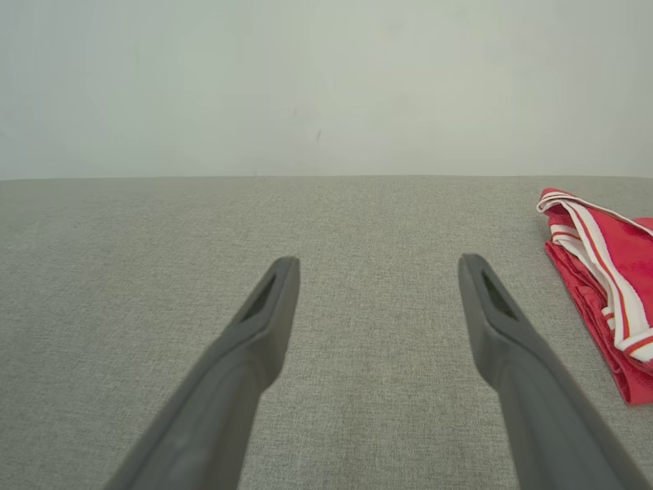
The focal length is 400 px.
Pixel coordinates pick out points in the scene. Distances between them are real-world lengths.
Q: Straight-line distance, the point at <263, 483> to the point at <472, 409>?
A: 11.1 cm
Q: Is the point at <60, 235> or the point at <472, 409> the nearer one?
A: The point at <472, 409>
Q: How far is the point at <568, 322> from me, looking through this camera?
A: 23.5 cm
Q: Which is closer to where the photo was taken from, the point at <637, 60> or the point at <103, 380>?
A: The point at <103, 380>
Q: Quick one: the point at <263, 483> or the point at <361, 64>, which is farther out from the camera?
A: The point at <361, 64>
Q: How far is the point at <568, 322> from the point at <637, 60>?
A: 49.2 cm
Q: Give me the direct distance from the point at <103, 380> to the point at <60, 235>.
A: 20.9 cm
